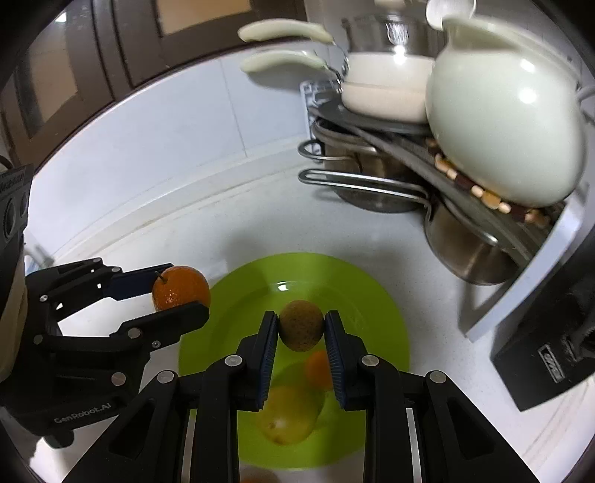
how far is it point 202,320 to the small orange fruit at 318,370
3.8 inches.
What distance is the small orange fruit at 318,370 from the camera at?
6.4 inches.
Is the yellow fruit at 288,414 nearer the camera than point 454,165 is? Write 1 for yes and 0 for no.
1
Estimate the distance that separates the yellow fruit at 288,414 and point 385,120.
11.7 inches.
Give the depth of the brownish round fruit at 301,326 relative to the camera.
4.3 inches.
How far does point 306,401 lie from the point of view of this shot?
5.4 inches.
delta depth point 232,221 vs point 202,320?
8.9 inches.
